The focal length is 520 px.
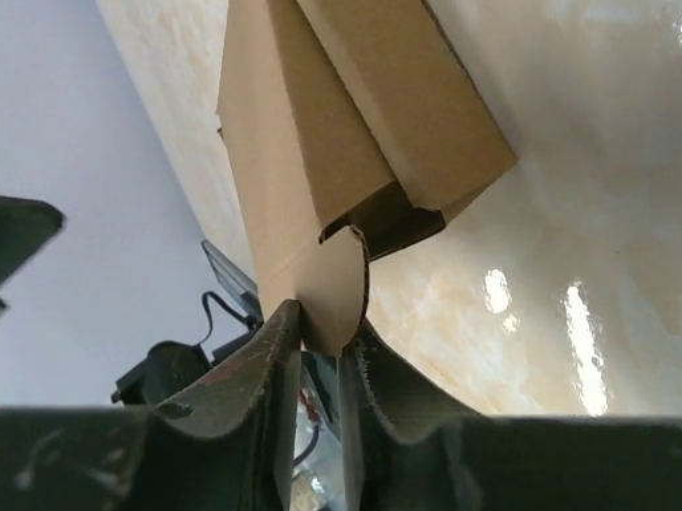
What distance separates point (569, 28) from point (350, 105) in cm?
4.5

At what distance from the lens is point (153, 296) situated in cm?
76.2

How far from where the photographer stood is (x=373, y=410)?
7.5cm

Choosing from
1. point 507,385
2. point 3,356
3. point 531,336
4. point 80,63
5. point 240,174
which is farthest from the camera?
point 3,356

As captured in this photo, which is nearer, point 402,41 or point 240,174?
point 402,41

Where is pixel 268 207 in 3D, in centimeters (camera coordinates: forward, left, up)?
(15.9, 2.2, 1.5)

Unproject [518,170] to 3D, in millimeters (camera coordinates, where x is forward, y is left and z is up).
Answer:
(120, -41, 20)

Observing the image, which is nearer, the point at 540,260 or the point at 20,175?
the point at 540,260

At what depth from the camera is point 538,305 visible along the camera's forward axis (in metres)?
0.138

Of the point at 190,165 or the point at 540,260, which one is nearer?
the point at 540,260

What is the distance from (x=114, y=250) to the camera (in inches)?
28.38

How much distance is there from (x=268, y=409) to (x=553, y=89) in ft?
0.260

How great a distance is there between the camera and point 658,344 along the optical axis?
0.109 m

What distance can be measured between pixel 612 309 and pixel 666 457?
91 mm

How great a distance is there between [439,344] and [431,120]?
4.55 inches

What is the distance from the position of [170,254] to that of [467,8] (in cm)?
70.6

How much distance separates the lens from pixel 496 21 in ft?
0.343

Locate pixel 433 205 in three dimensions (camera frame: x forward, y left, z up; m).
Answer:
(0.107, -0.019, 0.010)

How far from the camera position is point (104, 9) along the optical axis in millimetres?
569

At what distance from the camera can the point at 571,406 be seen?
0.147 meters

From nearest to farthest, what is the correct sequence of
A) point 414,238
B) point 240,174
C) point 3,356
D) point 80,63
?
point 414,238 → point 240,174 → point 80,63 → point 3,356

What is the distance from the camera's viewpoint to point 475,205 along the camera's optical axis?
141 mm

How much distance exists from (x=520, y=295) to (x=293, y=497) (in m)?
0.829
